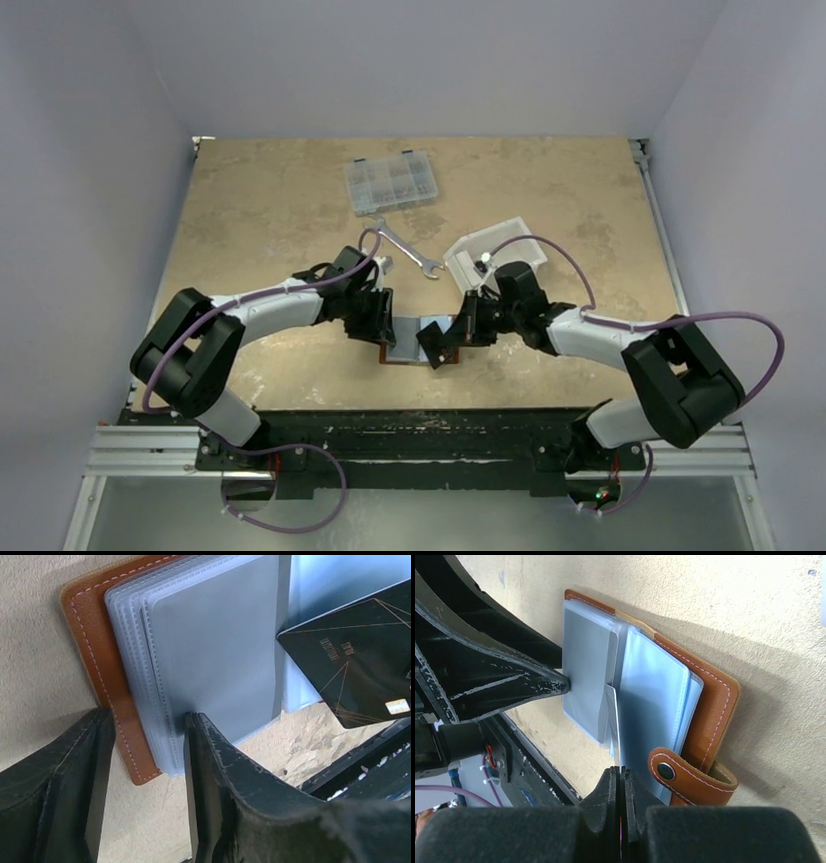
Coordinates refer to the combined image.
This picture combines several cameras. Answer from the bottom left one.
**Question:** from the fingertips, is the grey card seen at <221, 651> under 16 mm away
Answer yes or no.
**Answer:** no

